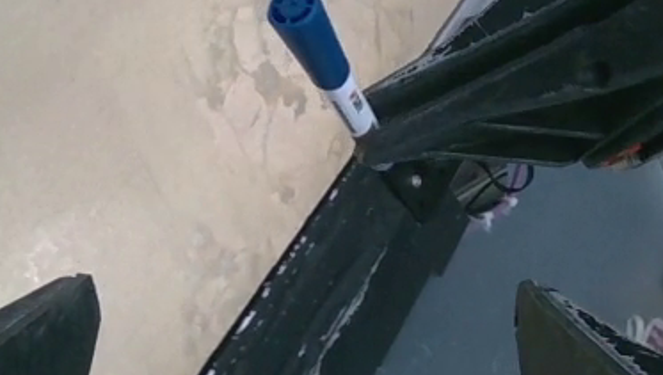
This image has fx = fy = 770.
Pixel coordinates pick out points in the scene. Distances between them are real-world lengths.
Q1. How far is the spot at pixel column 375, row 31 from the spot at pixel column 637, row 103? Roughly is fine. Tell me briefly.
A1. roughly 38 centimetres

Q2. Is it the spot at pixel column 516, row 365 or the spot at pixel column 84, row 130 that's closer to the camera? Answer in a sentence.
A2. That would be the spot at pixel column 84, row 130.

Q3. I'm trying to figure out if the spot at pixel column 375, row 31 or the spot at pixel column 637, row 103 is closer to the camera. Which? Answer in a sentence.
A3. That's the spot at pixel column 637, row 103.

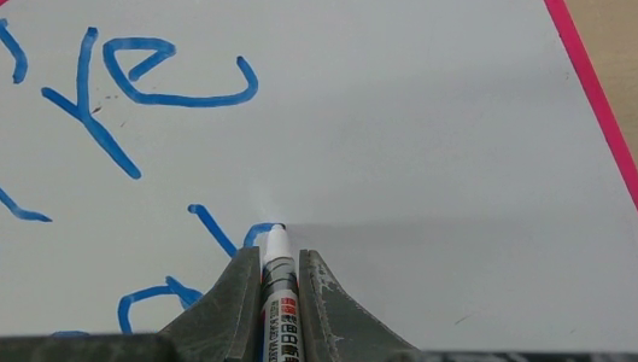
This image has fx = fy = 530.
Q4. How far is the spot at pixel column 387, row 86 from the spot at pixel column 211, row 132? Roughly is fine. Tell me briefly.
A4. roughly 6 centimetres

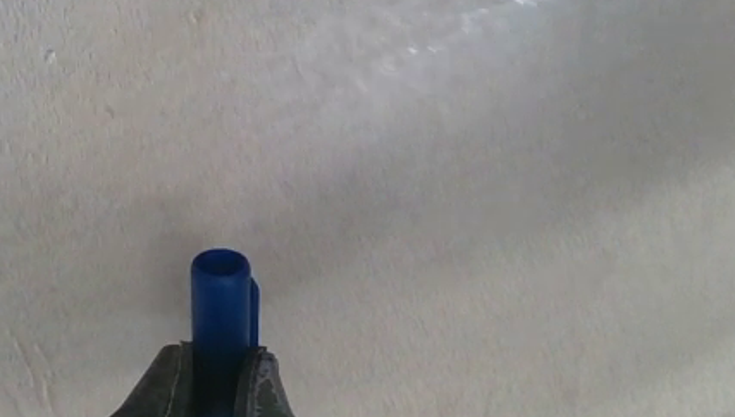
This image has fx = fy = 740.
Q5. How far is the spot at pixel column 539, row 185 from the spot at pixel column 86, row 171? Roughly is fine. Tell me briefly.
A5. roughly 10 centimetres

